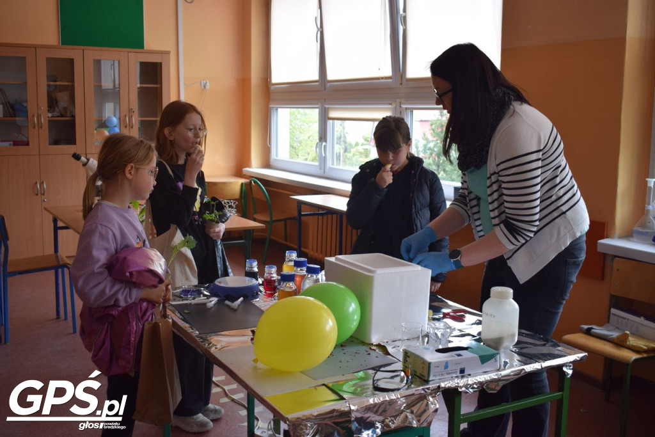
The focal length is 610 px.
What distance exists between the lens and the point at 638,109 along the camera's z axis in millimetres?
2842

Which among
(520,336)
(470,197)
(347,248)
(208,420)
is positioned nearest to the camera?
(520,336)

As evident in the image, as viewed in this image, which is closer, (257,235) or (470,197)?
(470,197)

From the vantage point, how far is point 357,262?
66.8 inches

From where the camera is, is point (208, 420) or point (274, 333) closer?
point (274, 333)

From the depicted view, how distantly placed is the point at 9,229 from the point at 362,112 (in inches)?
123

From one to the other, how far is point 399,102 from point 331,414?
3513 mm

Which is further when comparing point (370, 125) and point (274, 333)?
point (370, 125)

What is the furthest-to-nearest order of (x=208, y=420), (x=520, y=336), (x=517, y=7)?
(x=517, y=7)
(x=208, y=420)
(x=520, y=336)

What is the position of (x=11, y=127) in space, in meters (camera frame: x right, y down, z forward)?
(-2.66, -0.77, 5.18)

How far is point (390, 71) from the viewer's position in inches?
180

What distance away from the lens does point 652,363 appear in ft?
9.52

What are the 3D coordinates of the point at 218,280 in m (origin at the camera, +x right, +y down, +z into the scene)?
(-0.36, 0.20, 2.03)

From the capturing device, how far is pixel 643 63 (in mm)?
2830

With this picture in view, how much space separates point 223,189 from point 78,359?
9.16ft

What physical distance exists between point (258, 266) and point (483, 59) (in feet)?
12.6

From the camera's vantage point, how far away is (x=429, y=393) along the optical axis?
1.34 m

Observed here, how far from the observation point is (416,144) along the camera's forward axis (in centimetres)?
440

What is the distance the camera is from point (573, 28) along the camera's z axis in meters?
2.92

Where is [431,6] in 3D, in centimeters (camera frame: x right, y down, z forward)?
(68, -139, 403)

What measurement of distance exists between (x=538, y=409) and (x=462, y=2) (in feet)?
8.95

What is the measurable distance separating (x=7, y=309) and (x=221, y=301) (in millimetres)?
2447

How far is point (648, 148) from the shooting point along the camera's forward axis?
2922 mm
